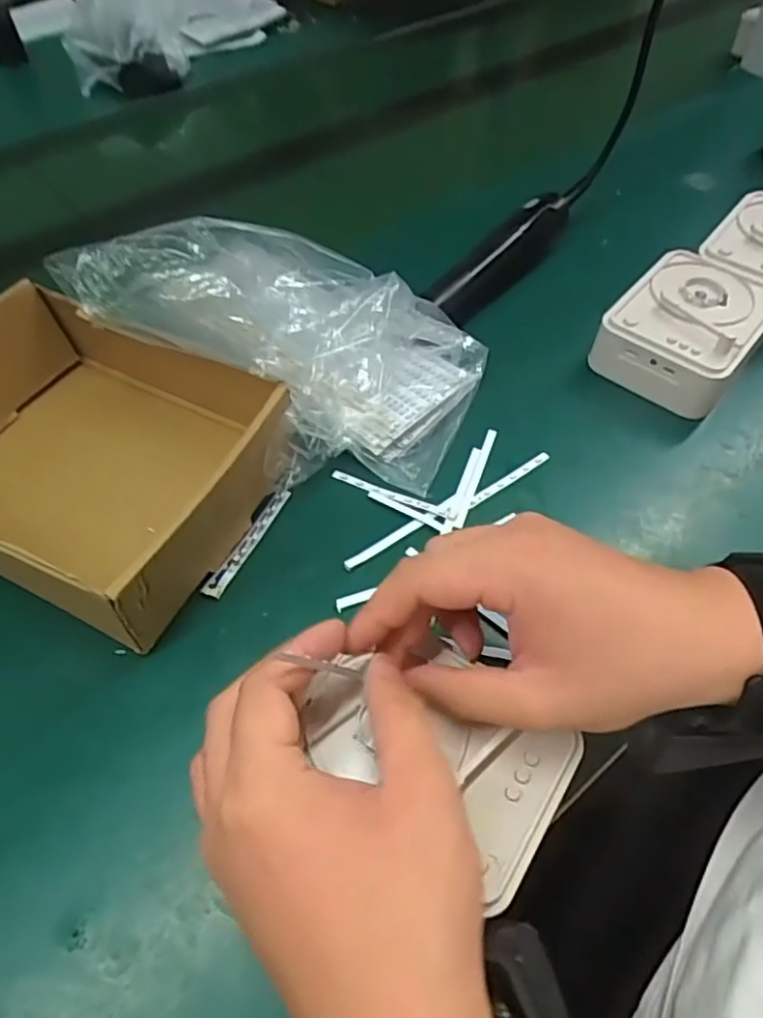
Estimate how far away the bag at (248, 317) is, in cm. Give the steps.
Edges: (111, 239), (425, 493)
Physical size ≈ 27.8 cm
Apparent size = √((425 - 111)² + (493 - 239)²) = 404 px
Focal length ≈ 660 px
Distance from the camera = focal length × physical size / apparent size = 660 × 27.8 / 404 = 45.4 cm
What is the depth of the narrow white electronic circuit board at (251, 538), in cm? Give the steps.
Edges: (285, 489), (207, 597)
Physical size ≈ 8.4 cm
Apparent size = √((285 - 207)² + (597 - 489)²) = 133 px
Distance from the camera = focal length × physical size / apparent size = 660 × 8.4 / 133 = 41.7 cm
